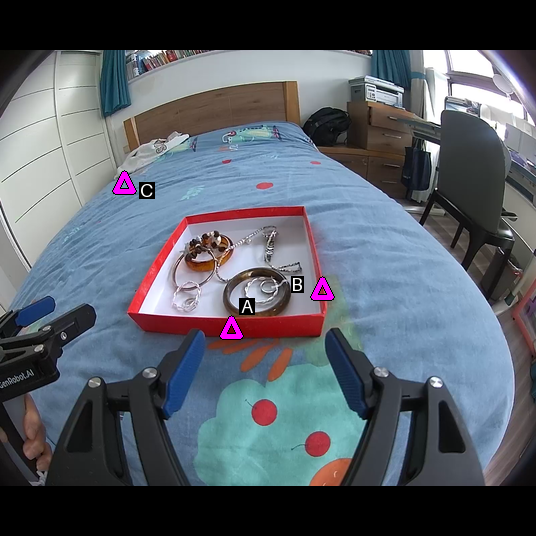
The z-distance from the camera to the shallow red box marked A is 7.0 inches.
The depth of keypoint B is 7.3 inches.
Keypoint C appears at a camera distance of 35.1 inches.
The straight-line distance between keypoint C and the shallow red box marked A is 46.7 inches.
